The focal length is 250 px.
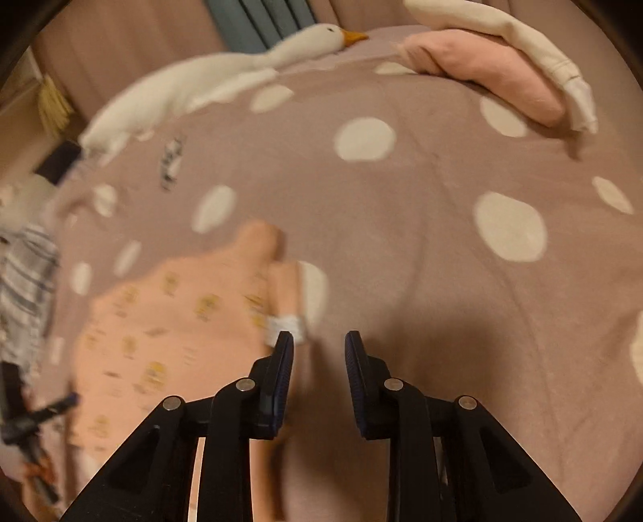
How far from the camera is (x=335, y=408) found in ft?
0.407

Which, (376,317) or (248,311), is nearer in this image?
(376,317)

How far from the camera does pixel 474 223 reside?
0.508 feet

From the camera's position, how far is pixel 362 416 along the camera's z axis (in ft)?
0.230

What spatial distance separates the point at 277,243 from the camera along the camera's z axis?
20.9 centimetres

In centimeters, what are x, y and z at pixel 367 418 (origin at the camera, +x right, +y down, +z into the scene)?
(1.5, 4.5, 6.8)

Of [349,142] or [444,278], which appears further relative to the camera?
[349,142]

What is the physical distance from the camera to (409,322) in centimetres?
13.5

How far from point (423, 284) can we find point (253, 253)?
0.463 feet

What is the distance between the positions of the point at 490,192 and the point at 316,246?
154 mm

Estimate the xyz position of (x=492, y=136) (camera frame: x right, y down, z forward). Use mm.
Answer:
(183, -149, 184)

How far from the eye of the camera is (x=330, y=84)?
266mm

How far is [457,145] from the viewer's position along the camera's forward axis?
19.2 centimetres

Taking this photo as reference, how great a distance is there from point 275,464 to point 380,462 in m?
0.060

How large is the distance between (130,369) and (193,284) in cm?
11.4

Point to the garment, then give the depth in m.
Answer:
[168,321], 0.195 m

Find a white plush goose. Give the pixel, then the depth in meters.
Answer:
(200, 80), 0.376 meters

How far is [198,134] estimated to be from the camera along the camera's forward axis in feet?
1.029

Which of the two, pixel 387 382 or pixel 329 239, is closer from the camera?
pixel 387 382
